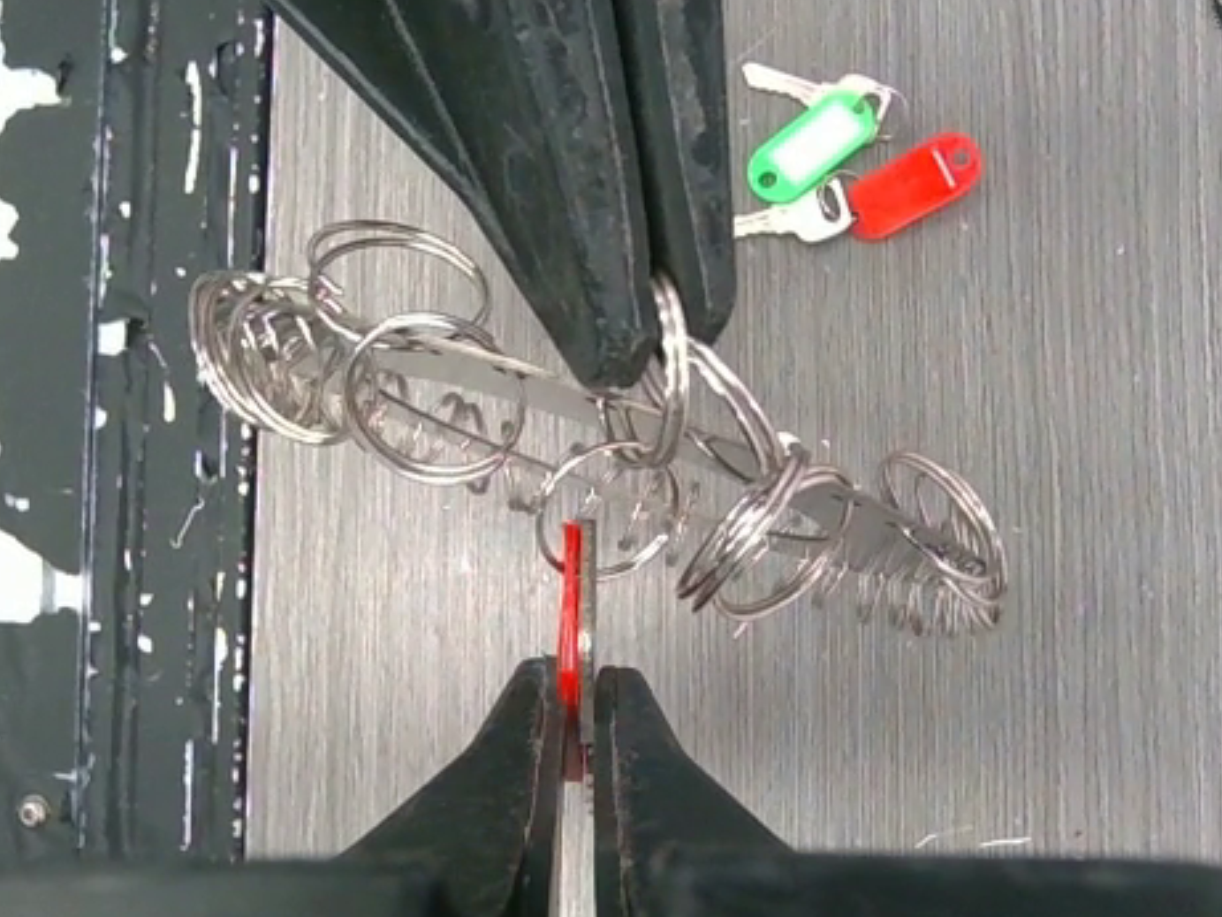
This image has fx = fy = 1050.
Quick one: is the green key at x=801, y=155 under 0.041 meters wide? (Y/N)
Y
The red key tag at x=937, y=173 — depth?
0.352 meters
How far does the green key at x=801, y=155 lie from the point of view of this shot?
0.360 meters
